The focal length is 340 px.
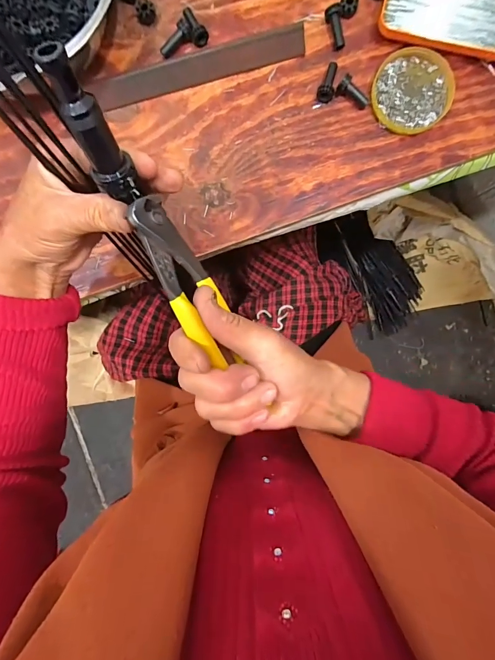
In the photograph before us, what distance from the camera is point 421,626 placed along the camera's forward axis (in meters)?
0.13

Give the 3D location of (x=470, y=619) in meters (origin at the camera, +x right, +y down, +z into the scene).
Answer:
(0.084, 0.108, 0.129)

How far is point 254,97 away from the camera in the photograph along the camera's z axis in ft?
1.23

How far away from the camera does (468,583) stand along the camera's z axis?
141 millimetres

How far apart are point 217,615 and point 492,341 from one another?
1.28 m

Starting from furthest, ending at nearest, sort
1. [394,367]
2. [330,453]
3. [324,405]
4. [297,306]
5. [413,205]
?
[394,367] → [413,205] → [297,306] → [324,405] → [330,453]

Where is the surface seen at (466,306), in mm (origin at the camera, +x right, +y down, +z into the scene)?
(722, -78, 1131)

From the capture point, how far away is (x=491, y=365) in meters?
1.14

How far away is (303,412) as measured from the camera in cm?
26.4

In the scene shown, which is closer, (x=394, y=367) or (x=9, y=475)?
(x=9, y=475)

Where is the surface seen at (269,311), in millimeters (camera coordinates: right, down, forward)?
(35, -30, 547)

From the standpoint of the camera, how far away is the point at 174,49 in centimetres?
37.4

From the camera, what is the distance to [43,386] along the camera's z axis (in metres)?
0.30

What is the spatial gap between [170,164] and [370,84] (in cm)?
23.4

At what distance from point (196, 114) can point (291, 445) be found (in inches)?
14.16

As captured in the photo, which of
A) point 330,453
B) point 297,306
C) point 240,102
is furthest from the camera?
point 297,306

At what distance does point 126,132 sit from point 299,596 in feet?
1.43

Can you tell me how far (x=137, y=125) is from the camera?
37.9 centimetres

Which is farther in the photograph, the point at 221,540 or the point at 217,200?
the point at 217,200

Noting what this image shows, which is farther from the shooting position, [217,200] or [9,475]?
[217,200]

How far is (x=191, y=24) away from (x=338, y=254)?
85.1 centimetres

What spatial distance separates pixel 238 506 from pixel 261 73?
42.6 centimetres

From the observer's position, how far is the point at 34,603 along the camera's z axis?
17.6 cm
